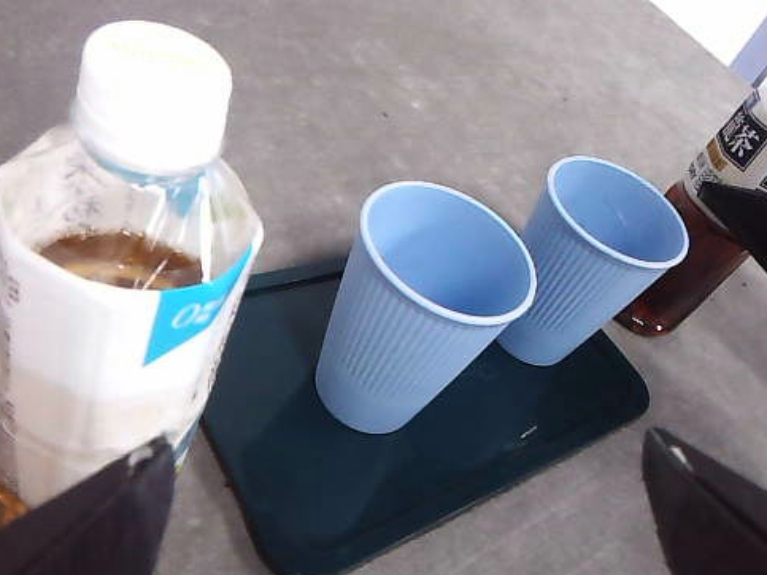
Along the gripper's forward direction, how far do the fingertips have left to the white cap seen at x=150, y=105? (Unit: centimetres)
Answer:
About 4.4 centimetres.
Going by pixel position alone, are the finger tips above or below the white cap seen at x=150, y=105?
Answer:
The finger tips appear below the white cap seen at x=150, y=105 in the 2D image.
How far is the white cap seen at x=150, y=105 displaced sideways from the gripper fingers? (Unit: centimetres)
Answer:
5.3 centimetres to the left, roughly.
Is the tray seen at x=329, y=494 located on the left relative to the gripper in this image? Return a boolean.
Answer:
true
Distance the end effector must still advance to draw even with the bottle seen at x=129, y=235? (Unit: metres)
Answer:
Looks like 0.050 metres.
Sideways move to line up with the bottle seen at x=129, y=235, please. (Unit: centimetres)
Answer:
Probably 6.4 centimetres to the left.
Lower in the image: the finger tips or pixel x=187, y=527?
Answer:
Pixel x=187, y=527 is lower in the image.
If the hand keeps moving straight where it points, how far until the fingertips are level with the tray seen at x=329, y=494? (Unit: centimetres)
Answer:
Roughly 17.3 centimetres.
